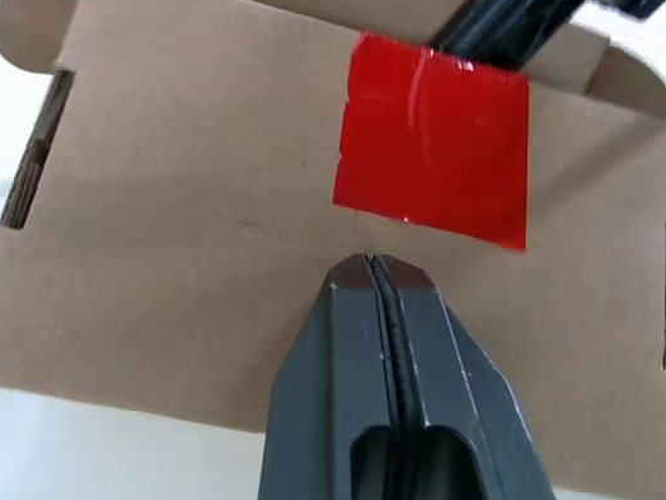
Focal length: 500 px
More than 7.2 in between the camera and the red tape @ (436, 138)?
1. No
2. Yes

1. No

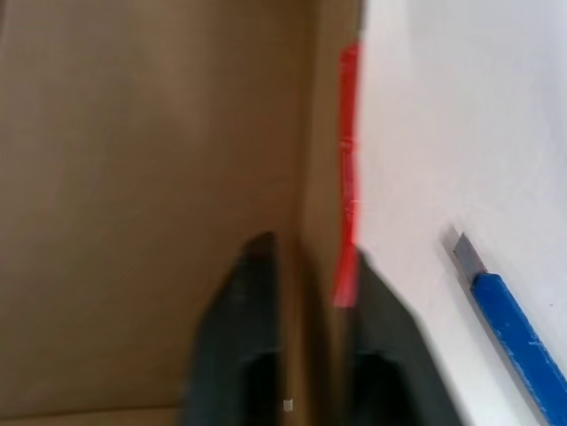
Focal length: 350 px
More than 8.6 in between the camera and the blue cutter @ (518, 338)?
1. No
2. Yes

1. No

